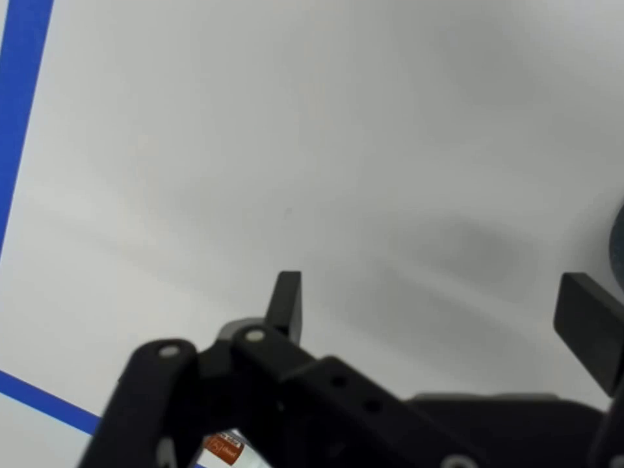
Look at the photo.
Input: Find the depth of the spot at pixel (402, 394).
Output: 32 centimeters.
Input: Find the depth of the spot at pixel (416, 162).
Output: 26 centimeters.
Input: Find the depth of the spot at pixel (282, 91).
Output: 26 centimeters.
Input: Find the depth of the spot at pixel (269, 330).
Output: 12 centimeters.
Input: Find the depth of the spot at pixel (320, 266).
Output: 30 centimeters.
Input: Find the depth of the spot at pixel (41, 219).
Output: 32 centimeters.
